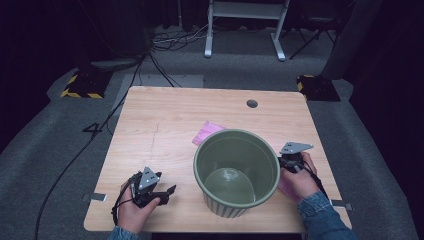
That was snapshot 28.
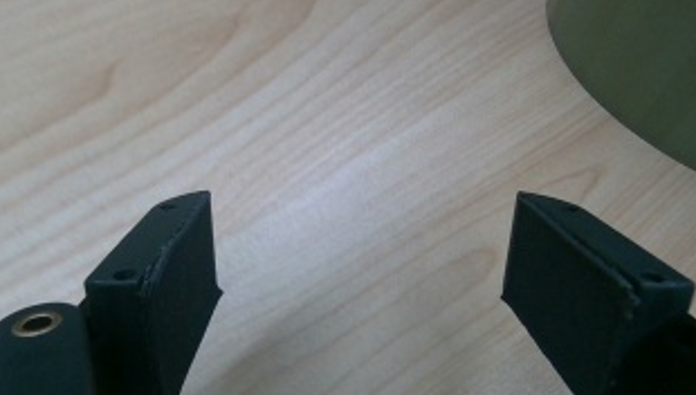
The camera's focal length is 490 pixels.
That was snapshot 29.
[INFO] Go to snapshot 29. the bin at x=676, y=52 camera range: 14.5 centimeters.
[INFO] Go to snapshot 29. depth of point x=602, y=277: 7.5 centimeters.
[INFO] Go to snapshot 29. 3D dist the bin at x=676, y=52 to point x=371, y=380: 12.6 centimeters.
